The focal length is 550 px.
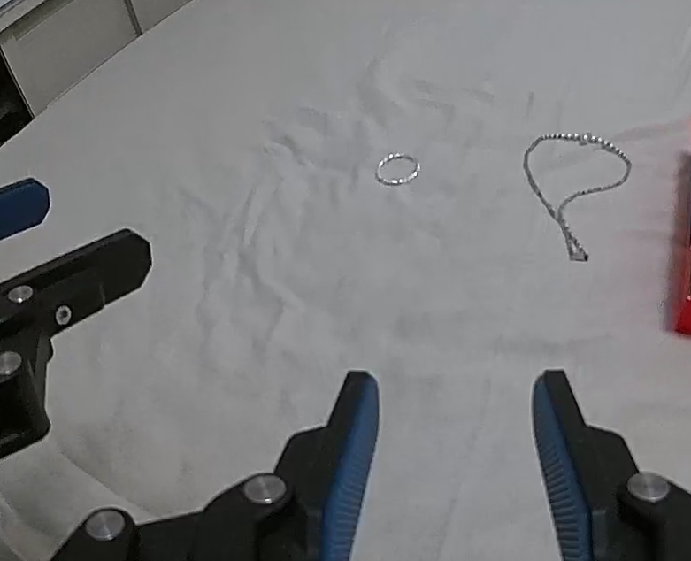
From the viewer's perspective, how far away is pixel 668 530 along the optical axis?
0.203 feet

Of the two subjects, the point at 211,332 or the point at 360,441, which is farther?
the point at 211,332

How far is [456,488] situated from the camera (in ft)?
0.92

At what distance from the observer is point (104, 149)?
0.64m

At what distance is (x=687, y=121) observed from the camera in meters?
0.43

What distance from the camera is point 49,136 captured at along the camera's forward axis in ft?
2.36

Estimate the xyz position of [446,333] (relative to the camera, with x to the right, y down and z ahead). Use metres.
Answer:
(0.065, 0.034, 0.348)

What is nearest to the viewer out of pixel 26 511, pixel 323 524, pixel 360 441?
pixel 323 524

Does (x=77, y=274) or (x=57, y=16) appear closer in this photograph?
(x=77, y=274)

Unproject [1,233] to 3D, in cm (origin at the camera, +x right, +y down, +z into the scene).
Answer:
(-13.6, -1.5, 18.0)

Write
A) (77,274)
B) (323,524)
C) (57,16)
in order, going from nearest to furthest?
(323,524)
(77,274)
(57,16)

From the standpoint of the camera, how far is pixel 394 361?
34.4cm

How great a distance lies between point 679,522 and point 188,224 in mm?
472

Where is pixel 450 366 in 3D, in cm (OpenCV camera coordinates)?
(6.4, 5.4, 33.1)

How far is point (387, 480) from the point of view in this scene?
0.964ft

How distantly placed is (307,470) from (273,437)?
249mm

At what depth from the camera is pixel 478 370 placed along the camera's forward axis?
1.066 feet

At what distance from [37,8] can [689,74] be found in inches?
60.50

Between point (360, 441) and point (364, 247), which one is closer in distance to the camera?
point (360, 441)

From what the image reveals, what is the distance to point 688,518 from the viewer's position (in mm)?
63

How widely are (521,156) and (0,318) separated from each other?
1.382 ft

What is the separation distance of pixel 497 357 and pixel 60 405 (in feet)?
1.09

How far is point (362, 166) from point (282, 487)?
41.9 centimetres
